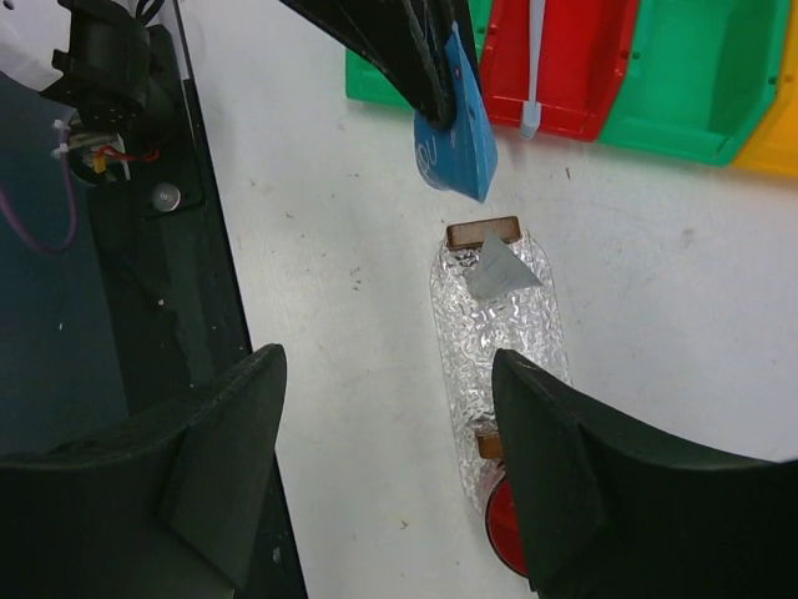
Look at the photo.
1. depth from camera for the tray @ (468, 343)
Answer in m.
About 0.471 m.
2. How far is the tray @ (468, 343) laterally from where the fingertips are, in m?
I'd say 0.072 m to the right.
